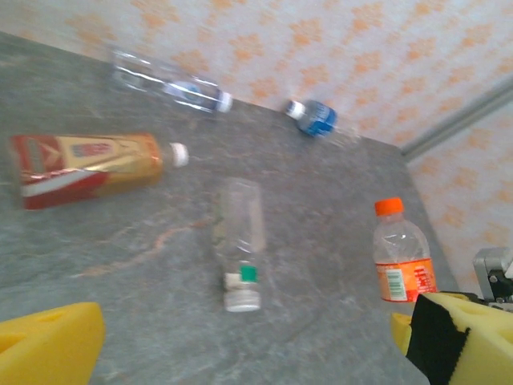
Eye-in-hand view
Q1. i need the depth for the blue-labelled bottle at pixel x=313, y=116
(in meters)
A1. It's 0.595 meters away.

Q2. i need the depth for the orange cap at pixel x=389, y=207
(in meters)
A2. It's 0.352 meters away.

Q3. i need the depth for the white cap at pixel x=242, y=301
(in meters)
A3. It's 0.355 meters away.

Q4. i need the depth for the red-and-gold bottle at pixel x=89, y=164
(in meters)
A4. It's 0.311 meters away.

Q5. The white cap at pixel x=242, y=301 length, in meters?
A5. 0.043 meters or so.

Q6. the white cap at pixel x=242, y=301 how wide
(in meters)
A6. The white cap at pixel x=242, y=301: about 0.025 meters.

